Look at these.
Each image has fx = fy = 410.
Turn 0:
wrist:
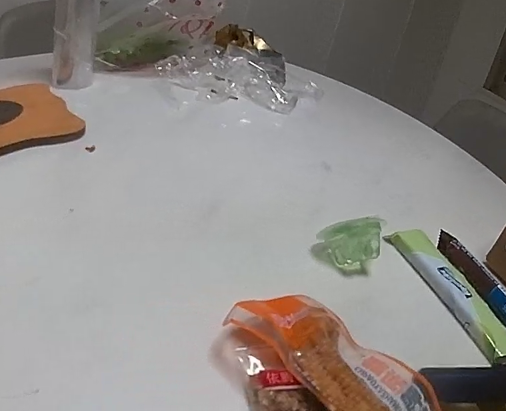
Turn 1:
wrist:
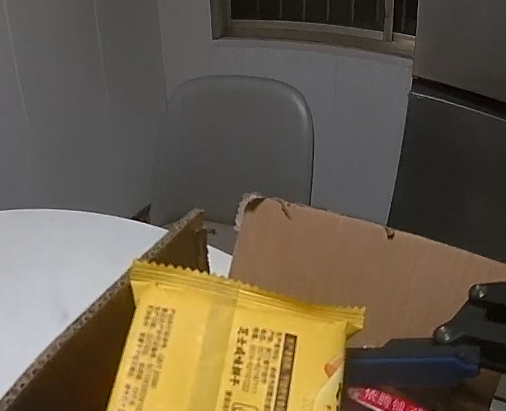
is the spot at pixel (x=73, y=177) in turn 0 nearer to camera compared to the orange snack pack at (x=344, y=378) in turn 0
no
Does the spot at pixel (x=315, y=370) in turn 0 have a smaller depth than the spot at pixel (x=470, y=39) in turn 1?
yes
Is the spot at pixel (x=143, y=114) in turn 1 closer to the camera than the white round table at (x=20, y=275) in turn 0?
no
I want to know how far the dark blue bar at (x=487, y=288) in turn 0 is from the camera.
0.257 m
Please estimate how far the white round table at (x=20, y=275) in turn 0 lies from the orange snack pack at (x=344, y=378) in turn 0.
0.169 m
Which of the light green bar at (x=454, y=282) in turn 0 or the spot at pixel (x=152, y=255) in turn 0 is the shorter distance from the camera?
the spot at pixel (x=152, y=255) in turn 0
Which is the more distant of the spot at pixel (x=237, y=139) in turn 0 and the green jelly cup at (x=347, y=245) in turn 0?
the spot at pixel (x=237, y=139) in turn 0
